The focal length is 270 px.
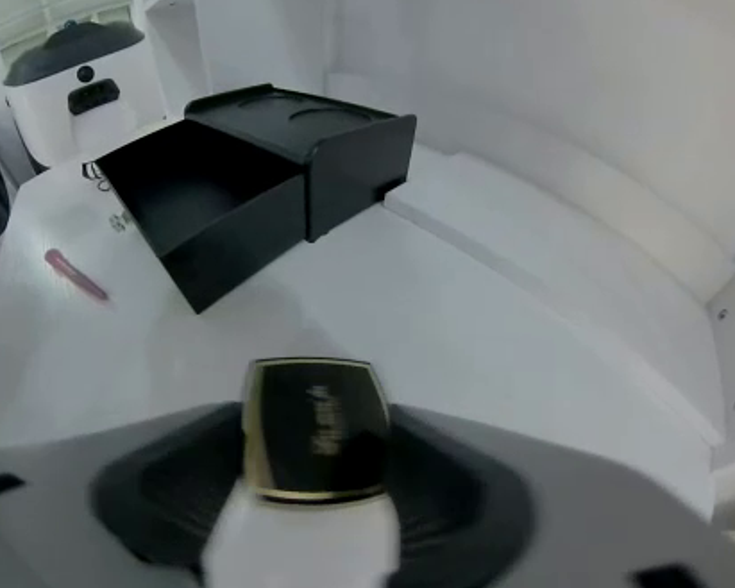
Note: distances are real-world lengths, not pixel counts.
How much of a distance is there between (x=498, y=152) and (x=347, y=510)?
41.8 cm

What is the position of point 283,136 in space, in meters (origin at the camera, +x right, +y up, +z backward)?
(-0.065, 0.130, -0.194)

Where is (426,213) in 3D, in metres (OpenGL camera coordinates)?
(0.055, 0.073, -0.243)

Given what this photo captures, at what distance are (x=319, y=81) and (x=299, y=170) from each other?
1.278ft

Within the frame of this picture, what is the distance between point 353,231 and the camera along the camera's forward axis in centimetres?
23.0

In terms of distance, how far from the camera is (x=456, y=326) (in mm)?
181

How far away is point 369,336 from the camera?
0.551ft

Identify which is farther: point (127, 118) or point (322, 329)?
point (127, 118)

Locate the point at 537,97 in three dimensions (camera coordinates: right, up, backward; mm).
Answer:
(218, 232, -267)

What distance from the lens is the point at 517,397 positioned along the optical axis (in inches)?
6.10

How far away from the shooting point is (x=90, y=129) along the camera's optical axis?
18.61 inches

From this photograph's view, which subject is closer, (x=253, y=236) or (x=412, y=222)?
(x=253, y=236)

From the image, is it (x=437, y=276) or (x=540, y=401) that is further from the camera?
(x=437, y=276)

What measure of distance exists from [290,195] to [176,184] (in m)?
0.188

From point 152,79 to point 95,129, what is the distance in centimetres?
26.1

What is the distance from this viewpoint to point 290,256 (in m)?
0.202

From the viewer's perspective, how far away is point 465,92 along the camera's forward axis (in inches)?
12.40

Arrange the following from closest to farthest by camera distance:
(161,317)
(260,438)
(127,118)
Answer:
(260,438), (161,317), (127,118)

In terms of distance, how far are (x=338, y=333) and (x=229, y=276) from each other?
0.269 feet

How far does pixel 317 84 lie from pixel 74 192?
1.474ft

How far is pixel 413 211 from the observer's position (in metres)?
0.246

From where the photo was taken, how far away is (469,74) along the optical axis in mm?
297

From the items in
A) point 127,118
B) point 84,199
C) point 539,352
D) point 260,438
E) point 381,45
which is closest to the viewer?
point 260,438
